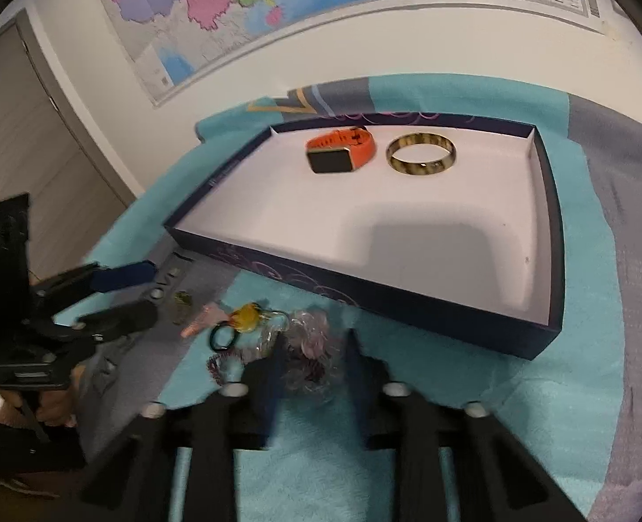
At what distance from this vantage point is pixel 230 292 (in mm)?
183

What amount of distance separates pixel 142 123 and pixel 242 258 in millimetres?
880

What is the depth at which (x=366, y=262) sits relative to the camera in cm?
15.9

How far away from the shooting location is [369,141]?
0.730ft

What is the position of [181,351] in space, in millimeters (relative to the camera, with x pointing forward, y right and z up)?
(163, -97, -62)

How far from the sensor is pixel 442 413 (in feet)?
0.22

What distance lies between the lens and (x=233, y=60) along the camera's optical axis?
370 millimetres

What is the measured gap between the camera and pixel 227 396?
0.07 m

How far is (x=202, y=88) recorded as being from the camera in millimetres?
457

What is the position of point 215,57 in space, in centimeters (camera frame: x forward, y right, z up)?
(37.5, -19.4, 38.8)

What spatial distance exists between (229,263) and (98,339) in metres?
0.11

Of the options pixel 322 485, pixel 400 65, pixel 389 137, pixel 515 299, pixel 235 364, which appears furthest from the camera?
pixel 400 65

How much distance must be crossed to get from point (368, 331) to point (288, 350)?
1.62 inches

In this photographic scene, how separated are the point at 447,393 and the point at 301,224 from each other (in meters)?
0.15

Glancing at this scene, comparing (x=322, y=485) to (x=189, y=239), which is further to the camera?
(x=189, y=239)

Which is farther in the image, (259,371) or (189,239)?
(189,239)

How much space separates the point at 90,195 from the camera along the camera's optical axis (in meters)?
0.95
